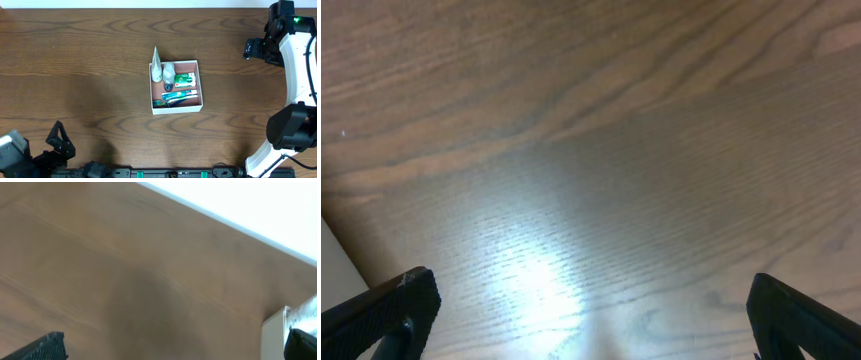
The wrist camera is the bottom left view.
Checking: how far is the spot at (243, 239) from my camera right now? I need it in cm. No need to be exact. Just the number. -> 76
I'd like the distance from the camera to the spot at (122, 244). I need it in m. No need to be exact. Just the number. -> 0.63
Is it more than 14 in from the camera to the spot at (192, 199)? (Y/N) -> Y
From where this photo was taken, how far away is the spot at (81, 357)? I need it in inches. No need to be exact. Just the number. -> 17
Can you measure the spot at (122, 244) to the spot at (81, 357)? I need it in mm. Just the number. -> 305
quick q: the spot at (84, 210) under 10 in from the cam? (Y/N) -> N
